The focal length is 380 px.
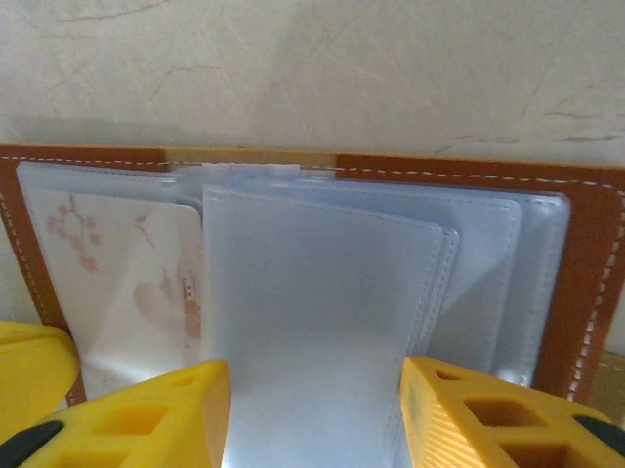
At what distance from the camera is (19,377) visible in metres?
0.10

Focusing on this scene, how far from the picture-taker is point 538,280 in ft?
0.26

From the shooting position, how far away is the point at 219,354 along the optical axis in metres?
0.10

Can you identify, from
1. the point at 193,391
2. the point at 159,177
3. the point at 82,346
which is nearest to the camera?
the point at 193,391

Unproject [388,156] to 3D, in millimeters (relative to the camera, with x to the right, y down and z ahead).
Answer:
(17, -17, 83)

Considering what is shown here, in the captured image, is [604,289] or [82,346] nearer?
[604,289]

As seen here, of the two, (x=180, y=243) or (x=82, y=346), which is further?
(x=82, y=346)

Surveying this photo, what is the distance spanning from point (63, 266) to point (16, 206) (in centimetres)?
2.2

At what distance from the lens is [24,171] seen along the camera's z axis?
0.348ft

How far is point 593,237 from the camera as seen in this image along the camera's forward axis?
0.07 metres

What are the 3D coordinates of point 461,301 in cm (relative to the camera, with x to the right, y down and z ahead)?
(3.4, 1.5, 8.5)

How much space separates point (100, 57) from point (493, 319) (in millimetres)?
115

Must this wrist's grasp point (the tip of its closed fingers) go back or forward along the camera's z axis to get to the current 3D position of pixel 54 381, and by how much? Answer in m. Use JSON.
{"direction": "forward", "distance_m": 0.021}

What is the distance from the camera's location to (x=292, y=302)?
94 millimetres

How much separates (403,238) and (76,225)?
0.289 ft

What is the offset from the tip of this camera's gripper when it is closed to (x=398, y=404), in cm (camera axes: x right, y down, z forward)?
(2.2, 0.8, 0.5)

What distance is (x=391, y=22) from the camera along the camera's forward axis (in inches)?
3.01

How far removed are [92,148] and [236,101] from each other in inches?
1.68

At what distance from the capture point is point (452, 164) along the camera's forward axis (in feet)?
0.26

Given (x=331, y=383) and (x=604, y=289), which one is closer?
(x=604, y=289)

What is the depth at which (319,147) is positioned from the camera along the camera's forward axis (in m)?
0.09

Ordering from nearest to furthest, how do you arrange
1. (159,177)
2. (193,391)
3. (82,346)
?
(193,391)
(159,177)
(82,346)

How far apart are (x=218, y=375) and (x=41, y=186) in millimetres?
73

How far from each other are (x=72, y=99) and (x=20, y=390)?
0.08 metres

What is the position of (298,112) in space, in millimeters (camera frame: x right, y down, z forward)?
(-2, -28, 88)

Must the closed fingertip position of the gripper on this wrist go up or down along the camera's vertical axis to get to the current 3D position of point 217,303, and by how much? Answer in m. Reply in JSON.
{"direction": "up", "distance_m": 0.017}

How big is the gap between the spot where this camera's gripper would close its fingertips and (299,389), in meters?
0.01
